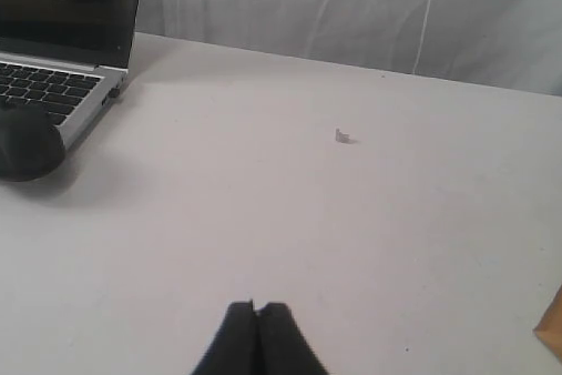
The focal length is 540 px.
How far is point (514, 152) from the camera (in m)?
0.539
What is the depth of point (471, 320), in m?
0.362
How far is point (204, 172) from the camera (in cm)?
46.7
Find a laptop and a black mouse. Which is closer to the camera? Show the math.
Laptop: at (3, 60), depth ≈ 56.3 cm
Black mouse: at (14, 141), depth ≈ 40.8 cm
Compare the depths: 40.8 < 56.3
Answer: black mouse
